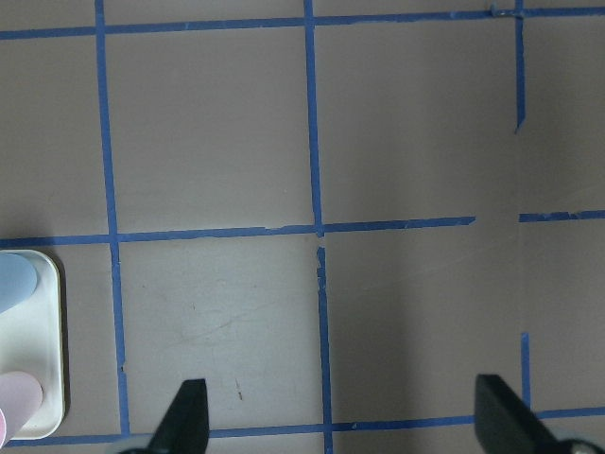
Query: how far till the fingertips are even with the light blue cup at (14, 282)
Answer in m. No need to be exact. Reply in plain English.
Result: Projected onto the approach axis, the distance from the fingertips to the light blue cup at (14, 282) comes to 0.29 metres.
Query: How much left-right adjustment before the fingers are lined up with the light blue cup at (14, 282)? Answer in m. No need to be exact. Reply in plain English.
Result: The side-to-side move that centers the gripper on the light blue cup at (14, 282) is 0.32 metres to the left.
